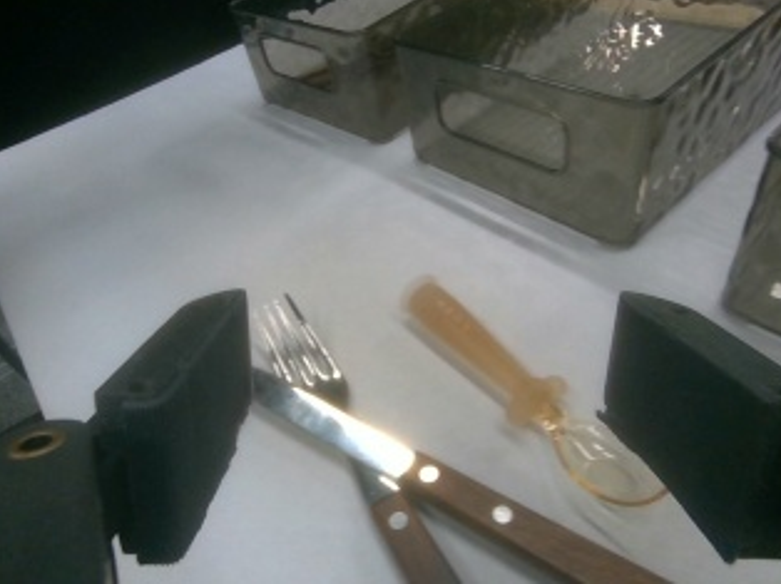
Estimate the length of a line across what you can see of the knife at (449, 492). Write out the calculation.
Actual size ≈ 1.3 cm
Endpoints: (441, 507), (460, 472)
Apparent size = √((460 - 441)² + (507 - 472)²) = 40 px
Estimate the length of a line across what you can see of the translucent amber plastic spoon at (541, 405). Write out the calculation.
Actual size ≈ 12.0 cm
Endpoints: (421, 285), (641, 505)
Apparent size = √((641 - 421)² + (505 - 285)²) = 311 px
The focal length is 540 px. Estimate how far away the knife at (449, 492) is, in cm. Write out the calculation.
Distance = focal length · actual size / apparent size = 540 · 1.3 / 40 = 17.6 cm
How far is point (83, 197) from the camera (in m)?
0.395
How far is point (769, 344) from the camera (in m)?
0.209
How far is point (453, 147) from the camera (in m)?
0.309
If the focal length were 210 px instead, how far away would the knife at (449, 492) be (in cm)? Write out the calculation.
Distance = focal length · actual size / apparent size = 210 · 1.3 / 40 = 6.8 cm
